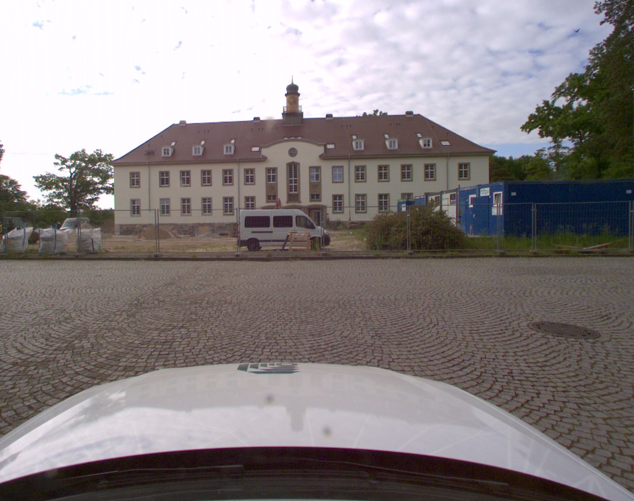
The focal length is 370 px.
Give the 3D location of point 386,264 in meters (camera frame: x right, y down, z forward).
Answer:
(2.11, 0.42, 12.39)

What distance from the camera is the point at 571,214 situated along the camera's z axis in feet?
62.8

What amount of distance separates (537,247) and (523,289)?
10882mm

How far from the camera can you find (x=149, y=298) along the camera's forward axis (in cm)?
703

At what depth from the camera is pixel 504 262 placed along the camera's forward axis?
13494 mm

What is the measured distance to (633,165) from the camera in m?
47.0

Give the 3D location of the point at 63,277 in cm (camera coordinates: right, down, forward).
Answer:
(-711, 77, 944)

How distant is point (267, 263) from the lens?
1331cm

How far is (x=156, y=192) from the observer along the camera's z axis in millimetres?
47682

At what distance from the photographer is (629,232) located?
19.4 m

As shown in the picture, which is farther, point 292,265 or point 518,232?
point 518,232

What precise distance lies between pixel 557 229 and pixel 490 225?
2.65 metres

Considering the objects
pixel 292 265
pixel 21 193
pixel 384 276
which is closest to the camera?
pixel 384 276

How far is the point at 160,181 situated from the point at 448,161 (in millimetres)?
38167

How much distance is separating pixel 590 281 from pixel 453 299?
178 inches

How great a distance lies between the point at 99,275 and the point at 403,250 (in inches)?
447

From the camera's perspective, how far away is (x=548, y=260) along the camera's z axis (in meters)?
13.8

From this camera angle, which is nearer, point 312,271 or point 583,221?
point 312,271

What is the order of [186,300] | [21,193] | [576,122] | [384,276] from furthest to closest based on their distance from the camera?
[21,193] → [576,122] → [384,276] → [186,300]

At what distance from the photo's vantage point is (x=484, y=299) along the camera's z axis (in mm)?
7159

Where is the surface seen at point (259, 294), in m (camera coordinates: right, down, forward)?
(-1.21, 0.87, 7.47)

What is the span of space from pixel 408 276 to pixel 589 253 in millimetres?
9966

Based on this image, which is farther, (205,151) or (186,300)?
(205,151)
